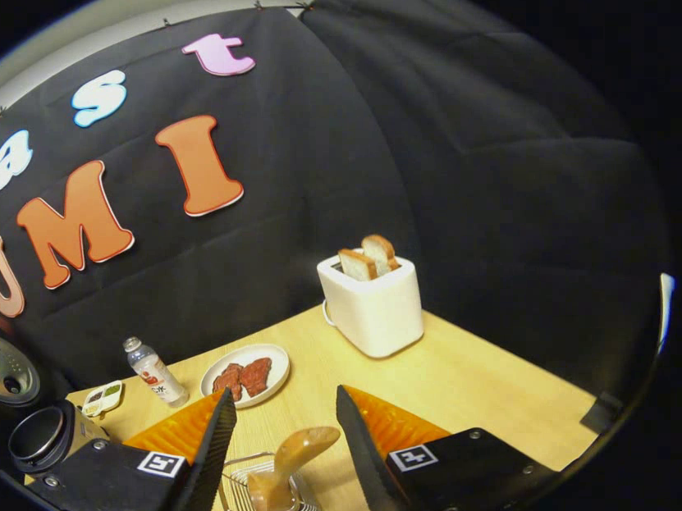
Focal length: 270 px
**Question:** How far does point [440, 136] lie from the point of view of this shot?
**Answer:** 61.7 cm

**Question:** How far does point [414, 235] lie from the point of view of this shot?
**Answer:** 89.0 cm

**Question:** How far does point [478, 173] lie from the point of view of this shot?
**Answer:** 58.4 cm

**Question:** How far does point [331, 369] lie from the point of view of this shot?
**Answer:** 44.2 cm

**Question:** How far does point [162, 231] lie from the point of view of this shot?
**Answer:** 54.7 cm

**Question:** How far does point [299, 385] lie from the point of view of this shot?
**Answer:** 41.7 cm

